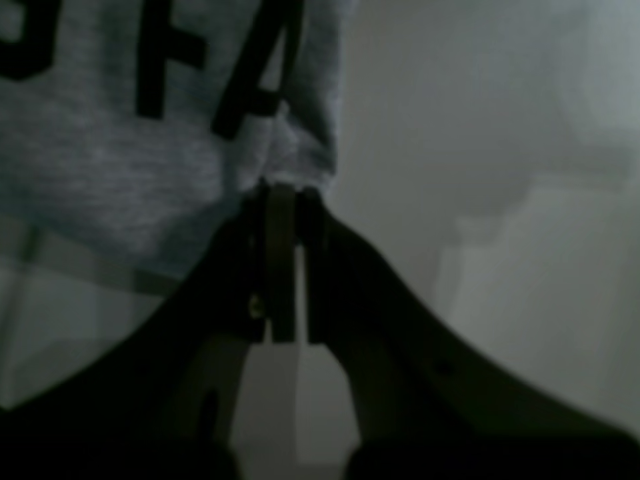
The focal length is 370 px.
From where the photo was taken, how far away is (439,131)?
4.59 inches

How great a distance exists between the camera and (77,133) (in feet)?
0.355

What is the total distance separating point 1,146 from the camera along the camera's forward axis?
0.106 m

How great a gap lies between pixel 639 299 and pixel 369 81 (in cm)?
11.7

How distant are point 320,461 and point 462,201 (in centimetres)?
10.8

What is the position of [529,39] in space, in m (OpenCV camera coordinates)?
(0.062, -0.060, 0.113)

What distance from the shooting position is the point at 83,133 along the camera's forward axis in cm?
10.8

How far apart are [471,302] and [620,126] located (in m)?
0.071

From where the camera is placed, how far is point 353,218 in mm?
122

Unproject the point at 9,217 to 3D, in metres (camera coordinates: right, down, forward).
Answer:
(-0.106, -0.008, 0.117)

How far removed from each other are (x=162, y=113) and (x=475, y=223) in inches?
4.07

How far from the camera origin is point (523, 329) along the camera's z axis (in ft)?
0.428

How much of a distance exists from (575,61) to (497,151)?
0.111 feet

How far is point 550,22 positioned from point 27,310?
0.194m

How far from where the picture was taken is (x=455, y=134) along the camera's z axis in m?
0.117

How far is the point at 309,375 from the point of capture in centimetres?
13.3

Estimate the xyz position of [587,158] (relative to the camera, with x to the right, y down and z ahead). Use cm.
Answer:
(8.4, -2.6, 12.1)

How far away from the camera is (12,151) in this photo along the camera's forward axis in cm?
10.6
